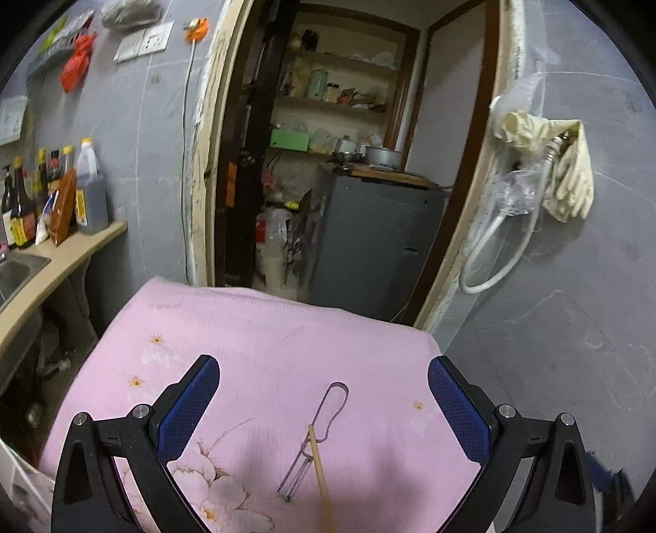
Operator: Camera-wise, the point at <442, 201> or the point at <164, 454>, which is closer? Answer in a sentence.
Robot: From the camera's viewpoint, the closer of the point at <442, 201> and the point at <164, 454> is the point at <164, 454>.
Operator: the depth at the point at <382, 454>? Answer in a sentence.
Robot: The range from the camera to the point at <382, 454> is 21.4 centimeters.
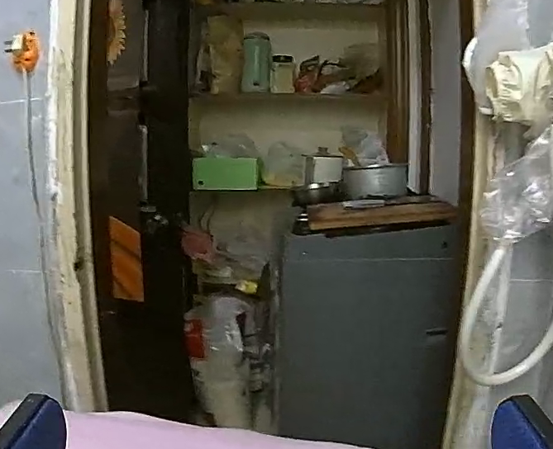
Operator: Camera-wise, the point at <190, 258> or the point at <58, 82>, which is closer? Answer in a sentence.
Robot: From the camera's viewpoint, the closer of the point at <190, 258> and the point at <58, 82> is the point at <58, 82>.
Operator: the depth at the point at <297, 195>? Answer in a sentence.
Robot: The range from the camera to the point at <297, 195> is 152.7 centimeters.
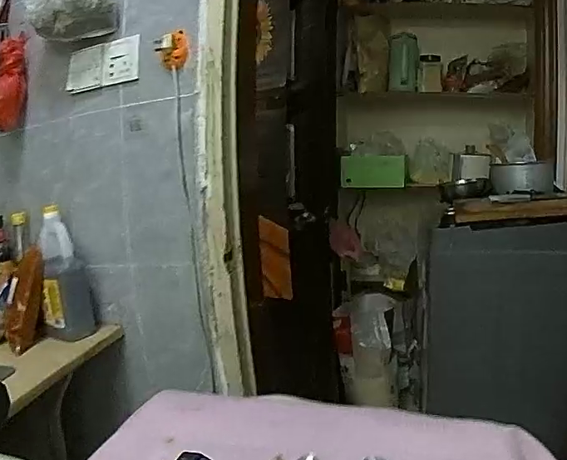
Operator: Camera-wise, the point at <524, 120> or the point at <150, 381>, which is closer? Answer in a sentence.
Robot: From the camera's viewpoint, the closer of the point at <524, 120> and the point at <150, 381> is the point at <150, 381>.
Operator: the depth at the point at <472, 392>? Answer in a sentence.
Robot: The range from the camera to the point at <472, 392> is 116.5 centimeters.
